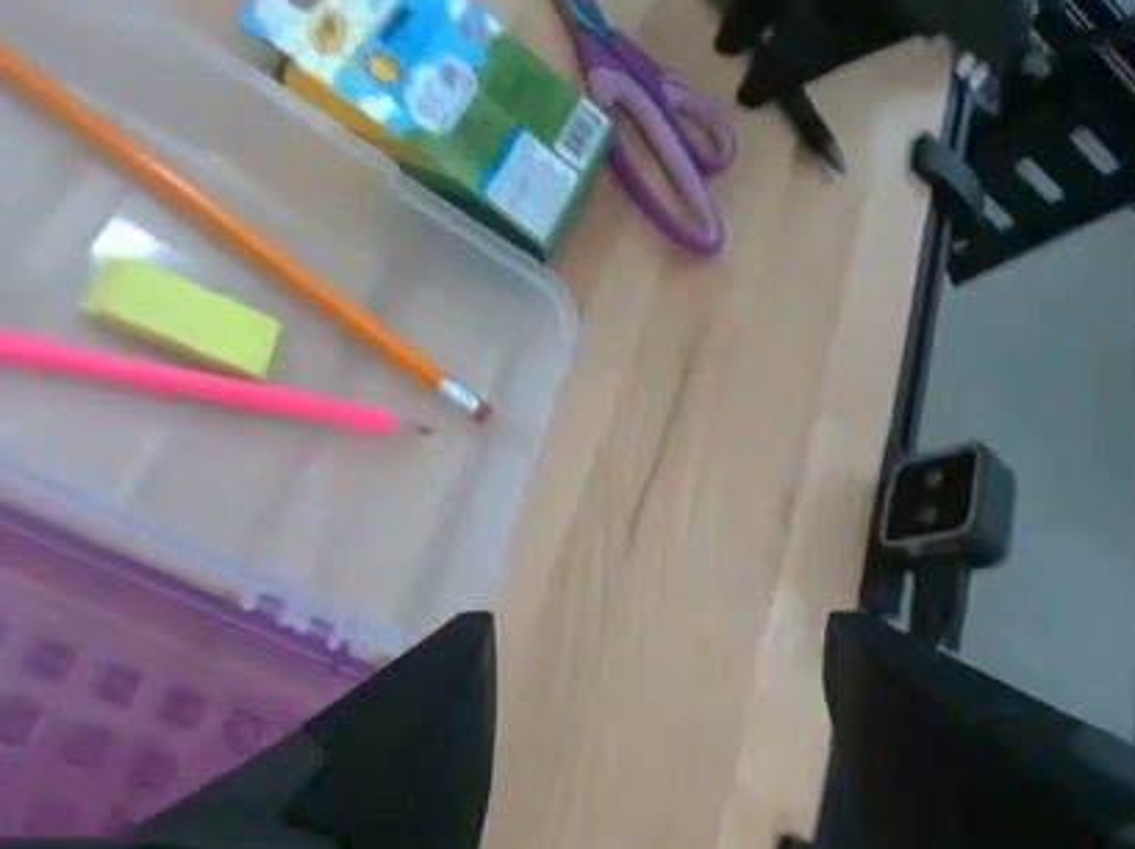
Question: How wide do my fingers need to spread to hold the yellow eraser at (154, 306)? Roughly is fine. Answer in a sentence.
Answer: From the image, the width of the yellow eraser at (154, 306) is estimated at 2 centimetres.

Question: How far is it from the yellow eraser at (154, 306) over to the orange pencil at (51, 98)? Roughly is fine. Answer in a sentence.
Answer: The direct distance between the yellow eraser at (154, 306) and the orange pencil at (51, 98) works out to 7 centimetres.

